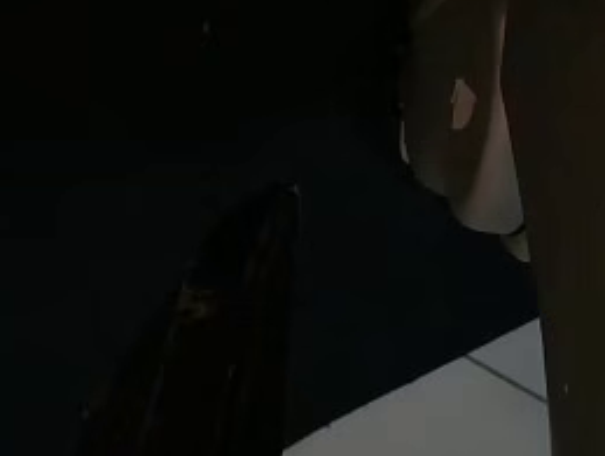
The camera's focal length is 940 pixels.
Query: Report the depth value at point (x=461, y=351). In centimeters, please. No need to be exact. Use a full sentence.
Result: In this image, the depth of point (x=461, y=351) is roughly 66 centimeters.
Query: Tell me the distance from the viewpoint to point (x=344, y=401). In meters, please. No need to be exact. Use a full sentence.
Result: Relative to the camera, point (x=344, y=401) sits at a depth of 0.66 meters.
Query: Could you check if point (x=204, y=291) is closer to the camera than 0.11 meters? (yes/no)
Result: yes
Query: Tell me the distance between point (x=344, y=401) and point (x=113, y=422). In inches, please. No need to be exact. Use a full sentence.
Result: The real-world distance between point (x=344, y=401) and point (x=113, y=422) is approximately 23 inches.
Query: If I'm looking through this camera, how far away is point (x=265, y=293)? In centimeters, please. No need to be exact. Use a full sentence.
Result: Point (x=265, y=293) has a depth from the camera of 9 centimeters.
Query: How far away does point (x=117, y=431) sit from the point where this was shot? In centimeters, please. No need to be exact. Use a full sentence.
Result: Along the camera's viewing axis, point (x=117, y=431) is 7 centimeters out.
